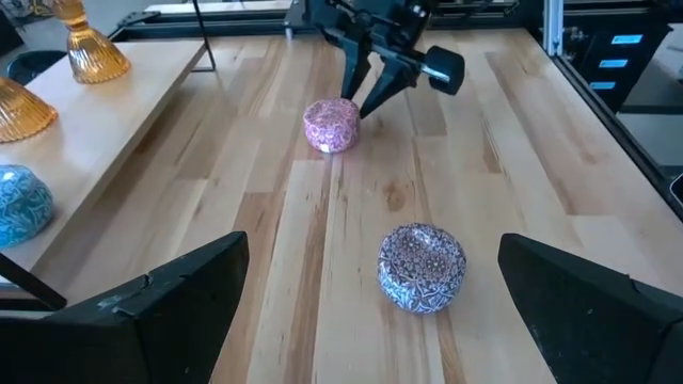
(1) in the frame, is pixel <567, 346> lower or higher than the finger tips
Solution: Lower.
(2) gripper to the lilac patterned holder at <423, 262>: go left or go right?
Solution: Right.
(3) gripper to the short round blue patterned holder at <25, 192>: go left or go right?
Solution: Left.
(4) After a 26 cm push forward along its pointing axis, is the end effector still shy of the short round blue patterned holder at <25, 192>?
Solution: No.
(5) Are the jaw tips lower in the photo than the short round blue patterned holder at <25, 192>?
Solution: Yes.
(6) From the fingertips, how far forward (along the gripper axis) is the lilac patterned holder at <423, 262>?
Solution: 0.116 m.
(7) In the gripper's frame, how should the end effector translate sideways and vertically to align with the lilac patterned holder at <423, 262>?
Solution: Right: 0.045 m and down: 0.072 m.
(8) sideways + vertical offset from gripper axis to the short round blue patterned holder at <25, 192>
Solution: Left: 0.245 m and down: 0.028 m.
